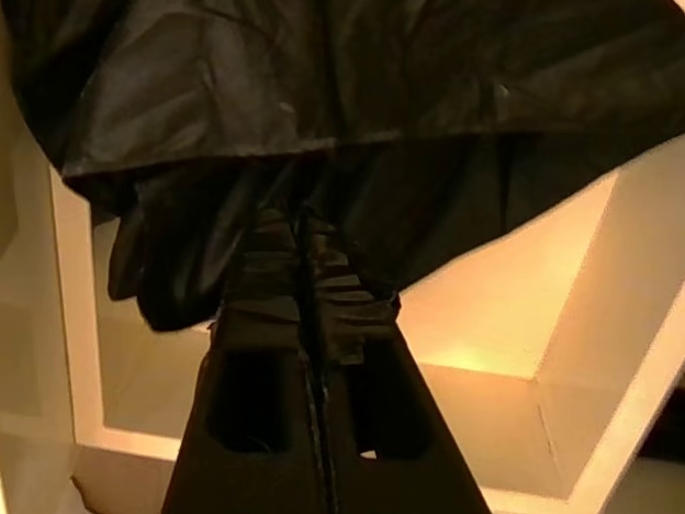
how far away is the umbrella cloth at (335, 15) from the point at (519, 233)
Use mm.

Best guess: 149 mm.

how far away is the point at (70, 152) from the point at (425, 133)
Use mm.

Best guess: 81 mm.

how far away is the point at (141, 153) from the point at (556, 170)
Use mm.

Best guess: 117 mm.

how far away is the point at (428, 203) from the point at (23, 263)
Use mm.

Best guess: 117 mm.

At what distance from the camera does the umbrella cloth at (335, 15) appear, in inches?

5.9 in, roughly.

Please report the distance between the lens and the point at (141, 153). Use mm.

The point at (141, 153) sits about 148 mm away.

